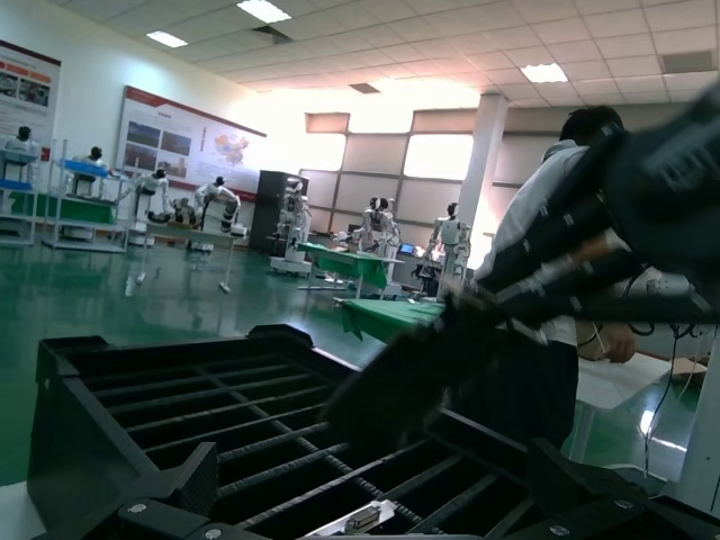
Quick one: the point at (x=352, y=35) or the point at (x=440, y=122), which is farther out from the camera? The point at (x=440, y=122) lies farther out.
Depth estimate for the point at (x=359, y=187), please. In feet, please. Approximately 26.6 feet.
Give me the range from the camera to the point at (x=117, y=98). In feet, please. I'd estimate 22.1 feet.
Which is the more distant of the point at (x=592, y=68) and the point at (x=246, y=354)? The point at (x=592, y=68) is farther.
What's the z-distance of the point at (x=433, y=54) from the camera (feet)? 19.2 feet, roughly.
